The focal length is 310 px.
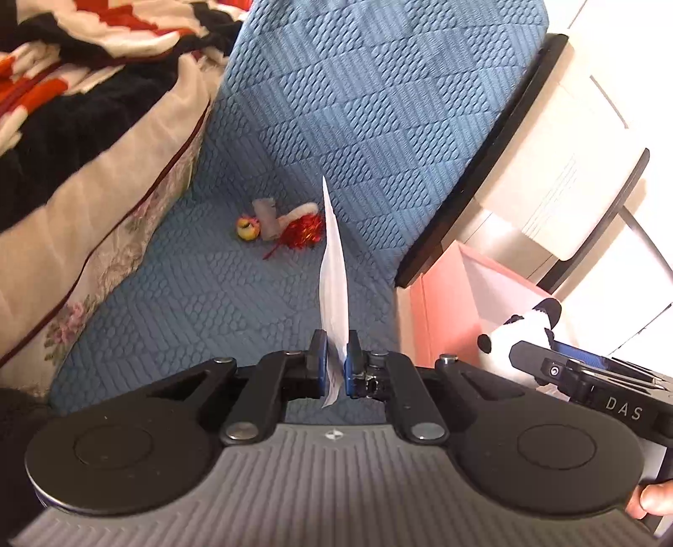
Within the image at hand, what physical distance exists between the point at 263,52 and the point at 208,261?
27.4 cm

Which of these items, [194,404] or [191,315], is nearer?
[194,404]

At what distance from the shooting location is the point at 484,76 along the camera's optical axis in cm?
31.9

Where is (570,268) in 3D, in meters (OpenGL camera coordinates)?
(0.477, -0.009, -0.508)

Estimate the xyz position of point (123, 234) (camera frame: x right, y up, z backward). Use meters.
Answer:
(-0.230, 0.032, -0.285)

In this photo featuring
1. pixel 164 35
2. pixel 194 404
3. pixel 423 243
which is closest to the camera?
pixel 194 404

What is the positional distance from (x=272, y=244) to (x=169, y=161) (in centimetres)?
19.0

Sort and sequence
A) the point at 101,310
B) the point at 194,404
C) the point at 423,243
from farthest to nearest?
1. the point at 423,243
2. the point at 101,310
3. the point at 194,404

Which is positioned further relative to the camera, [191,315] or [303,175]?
[303,175]

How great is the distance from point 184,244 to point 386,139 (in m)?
0.299

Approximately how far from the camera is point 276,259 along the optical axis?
0.431 metres

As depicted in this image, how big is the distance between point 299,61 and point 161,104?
175 mm

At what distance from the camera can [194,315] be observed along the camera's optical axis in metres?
0.318

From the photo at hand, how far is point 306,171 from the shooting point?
429 mm

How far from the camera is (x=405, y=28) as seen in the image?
296 mm

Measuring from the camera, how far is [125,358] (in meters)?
0.249

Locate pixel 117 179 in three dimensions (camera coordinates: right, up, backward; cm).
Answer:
(-20.0, 7.8, -23.0)

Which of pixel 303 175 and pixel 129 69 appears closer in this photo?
pixel 129 69

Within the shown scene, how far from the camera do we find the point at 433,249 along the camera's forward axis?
481mm

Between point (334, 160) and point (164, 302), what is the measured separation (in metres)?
0.284

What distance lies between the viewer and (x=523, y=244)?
33.15 inches

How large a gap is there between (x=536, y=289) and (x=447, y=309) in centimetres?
25.0

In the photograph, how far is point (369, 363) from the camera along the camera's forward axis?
10.5 centimetres
